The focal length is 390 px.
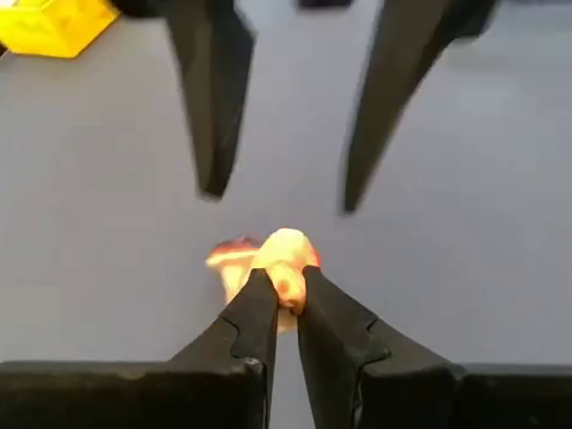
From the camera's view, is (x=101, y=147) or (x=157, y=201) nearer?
(x=157, y=201)

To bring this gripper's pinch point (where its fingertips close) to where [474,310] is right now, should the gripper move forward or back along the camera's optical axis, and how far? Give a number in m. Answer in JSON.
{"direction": "forward", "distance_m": 0.077}

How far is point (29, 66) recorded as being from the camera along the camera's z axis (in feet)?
1.234

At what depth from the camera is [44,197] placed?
0.860ft

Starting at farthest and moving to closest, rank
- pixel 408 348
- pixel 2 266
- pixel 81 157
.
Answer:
pixel 81 157, pixel 2 266, pixel 408 348

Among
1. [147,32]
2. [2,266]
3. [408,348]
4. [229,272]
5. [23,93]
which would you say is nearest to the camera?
[408,348]

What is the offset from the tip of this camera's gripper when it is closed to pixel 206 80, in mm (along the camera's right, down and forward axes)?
(-25, -61, 6)

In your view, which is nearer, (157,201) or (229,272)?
(229,272)

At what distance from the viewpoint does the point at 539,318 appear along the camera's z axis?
0.596 feet

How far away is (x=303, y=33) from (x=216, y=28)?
0.253 m

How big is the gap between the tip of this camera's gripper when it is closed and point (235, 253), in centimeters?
8.7

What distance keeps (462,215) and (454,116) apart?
8.1 centimetres

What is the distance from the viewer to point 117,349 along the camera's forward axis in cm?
19.0

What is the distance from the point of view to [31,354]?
0.193m

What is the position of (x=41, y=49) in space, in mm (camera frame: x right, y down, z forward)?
(-246, -166, 367)

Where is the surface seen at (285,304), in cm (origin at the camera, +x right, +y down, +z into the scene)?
(0.0, 2.2, 9.4)

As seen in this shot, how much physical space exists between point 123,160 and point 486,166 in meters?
0.241

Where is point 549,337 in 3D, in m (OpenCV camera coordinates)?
(0.115, 0.054, 0.177)

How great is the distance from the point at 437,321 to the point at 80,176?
249mm

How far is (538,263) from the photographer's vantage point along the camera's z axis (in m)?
0.198

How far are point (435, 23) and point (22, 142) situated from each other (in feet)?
1.079

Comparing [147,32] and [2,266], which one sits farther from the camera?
[147,32]

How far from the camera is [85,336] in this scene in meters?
0.196

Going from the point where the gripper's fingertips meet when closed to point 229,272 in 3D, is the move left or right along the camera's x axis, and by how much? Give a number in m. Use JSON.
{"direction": "left", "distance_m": 0.029}

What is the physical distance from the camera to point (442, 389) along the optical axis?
3.9cm

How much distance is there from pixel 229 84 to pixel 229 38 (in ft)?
0.051

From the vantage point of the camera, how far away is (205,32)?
114mm
